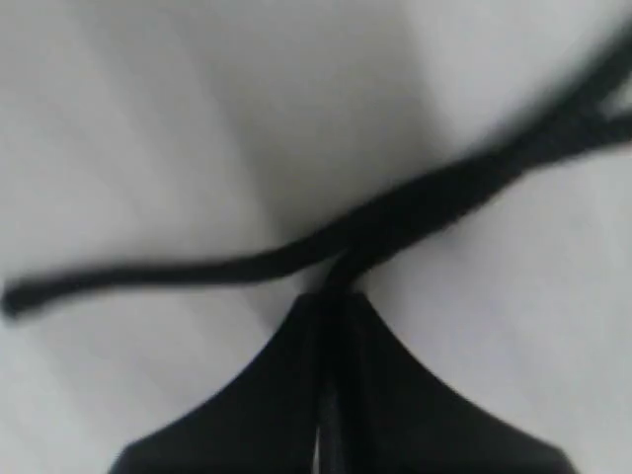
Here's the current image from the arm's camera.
Give me the depth of the spot at pixel (x=331, y=60).
(A) 178 millimeters
(B) 318 millimeters
(C) 566 millimeters
(D) 100 millimeters
D
Camera-to-spot at pixel (x=343, y=301) range?
(A) 190 millimeters
(B) 113 millimeters
B
Give me the range from the camera to the spot at pixel (x=452, y=231).
(A) 112 millimeters
(B) 73 millimeters
(C) 48 millimeters
(D) 172 millimeters
A
